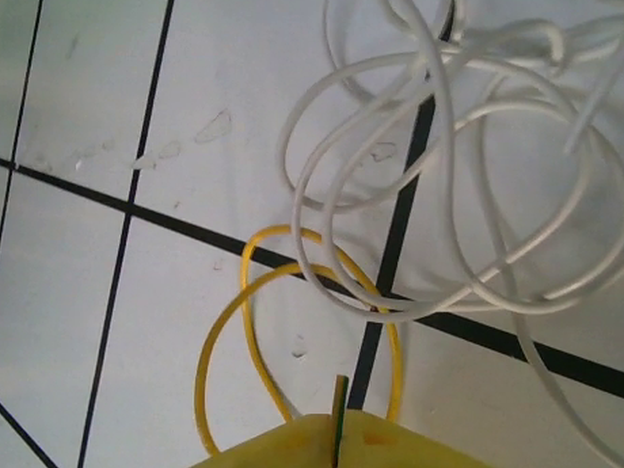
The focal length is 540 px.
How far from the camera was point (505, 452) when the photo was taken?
9.2cm

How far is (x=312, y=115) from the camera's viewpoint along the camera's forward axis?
128 mm

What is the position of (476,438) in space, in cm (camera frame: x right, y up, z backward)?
(3.0, -3.7, -9.5)

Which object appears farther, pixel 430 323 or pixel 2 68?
pixel 2 68

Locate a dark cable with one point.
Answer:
(338, 400)

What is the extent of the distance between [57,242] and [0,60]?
0.369 ft

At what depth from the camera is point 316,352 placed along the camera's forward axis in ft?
0.395

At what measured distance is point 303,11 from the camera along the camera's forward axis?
0.133 metres

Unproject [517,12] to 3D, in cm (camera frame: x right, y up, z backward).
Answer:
(3.8, 4.1, -9.8)

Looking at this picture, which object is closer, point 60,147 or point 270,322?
point 270,322

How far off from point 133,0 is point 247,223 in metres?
0.100

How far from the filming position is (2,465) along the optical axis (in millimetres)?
220

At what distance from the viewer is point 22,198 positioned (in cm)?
22.9

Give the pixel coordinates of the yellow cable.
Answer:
(247, 323)

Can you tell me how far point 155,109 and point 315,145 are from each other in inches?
2.73

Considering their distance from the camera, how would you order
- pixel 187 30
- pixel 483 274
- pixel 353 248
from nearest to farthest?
pixel 483 274 < pixel 353 248 < pixel 187 30

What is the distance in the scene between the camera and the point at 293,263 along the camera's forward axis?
125mm

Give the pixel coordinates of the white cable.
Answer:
[484,186]

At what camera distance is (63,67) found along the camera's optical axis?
0.215m

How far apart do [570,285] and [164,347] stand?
4.45 inches
